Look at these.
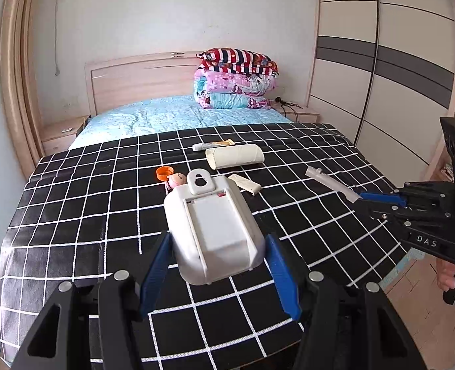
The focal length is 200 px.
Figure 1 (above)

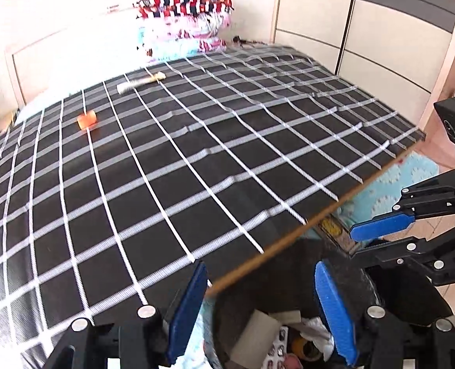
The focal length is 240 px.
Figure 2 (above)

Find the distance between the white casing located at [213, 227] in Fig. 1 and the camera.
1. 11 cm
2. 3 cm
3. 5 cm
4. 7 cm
1.
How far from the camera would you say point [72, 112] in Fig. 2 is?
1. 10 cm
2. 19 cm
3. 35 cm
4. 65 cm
3.
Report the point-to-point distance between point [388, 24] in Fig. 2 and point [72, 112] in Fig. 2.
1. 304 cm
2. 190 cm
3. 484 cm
2.
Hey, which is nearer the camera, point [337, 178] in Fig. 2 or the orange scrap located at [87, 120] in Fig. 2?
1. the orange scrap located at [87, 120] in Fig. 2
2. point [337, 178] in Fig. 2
2.
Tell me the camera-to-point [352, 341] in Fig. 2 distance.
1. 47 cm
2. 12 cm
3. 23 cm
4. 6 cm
4.
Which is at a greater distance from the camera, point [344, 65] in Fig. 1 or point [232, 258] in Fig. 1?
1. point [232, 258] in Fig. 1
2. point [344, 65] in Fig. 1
2.
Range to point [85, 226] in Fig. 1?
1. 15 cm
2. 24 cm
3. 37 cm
2.
